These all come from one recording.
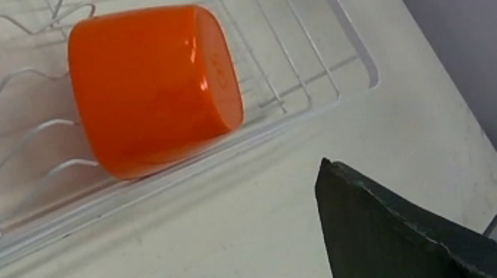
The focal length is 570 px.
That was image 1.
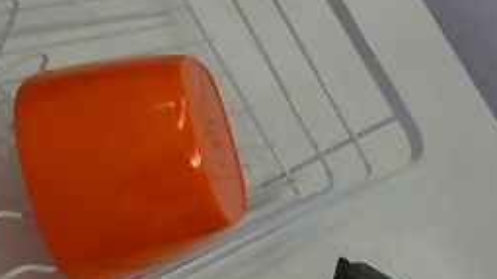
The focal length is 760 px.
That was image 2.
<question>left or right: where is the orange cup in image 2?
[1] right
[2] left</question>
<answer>2</answer>
